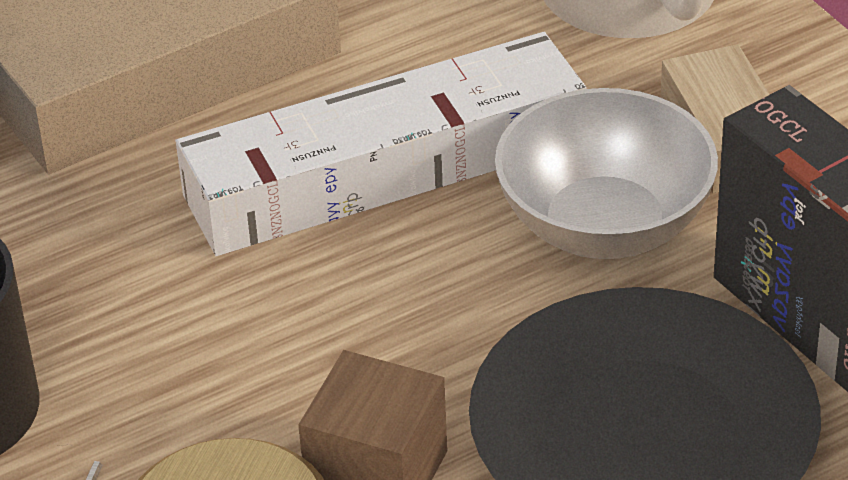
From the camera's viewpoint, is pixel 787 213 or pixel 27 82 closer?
pixel 787 213

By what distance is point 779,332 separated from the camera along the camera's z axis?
107.6 cm

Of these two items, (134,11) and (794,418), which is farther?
(134,11)

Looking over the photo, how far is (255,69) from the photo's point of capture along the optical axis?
47.51 inches

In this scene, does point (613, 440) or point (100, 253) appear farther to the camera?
point (100, 253)

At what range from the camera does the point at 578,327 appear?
3.501 ft

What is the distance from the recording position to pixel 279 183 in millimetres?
1113

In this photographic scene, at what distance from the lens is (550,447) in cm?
102.8

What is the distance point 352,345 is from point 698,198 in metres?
0.17

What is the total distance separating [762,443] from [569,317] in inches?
4.14

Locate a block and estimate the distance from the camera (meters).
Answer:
[375, 422], 0.986 meters

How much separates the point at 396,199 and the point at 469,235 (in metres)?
0.04

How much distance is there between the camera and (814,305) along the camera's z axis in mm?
1042

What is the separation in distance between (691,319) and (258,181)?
205 mm

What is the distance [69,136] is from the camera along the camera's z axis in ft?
3.82

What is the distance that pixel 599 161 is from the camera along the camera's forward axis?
3.782ft

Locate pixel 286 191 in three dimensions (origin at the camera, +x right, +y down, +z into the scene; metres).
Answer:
(-0.063, -0.022, 1.118)

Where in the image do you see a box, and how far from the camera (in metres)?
(364,143), 1.126 metres

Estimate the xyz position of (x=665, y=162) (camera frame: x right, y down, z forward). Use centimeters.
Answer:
(11.2, -3.6, 114.2)
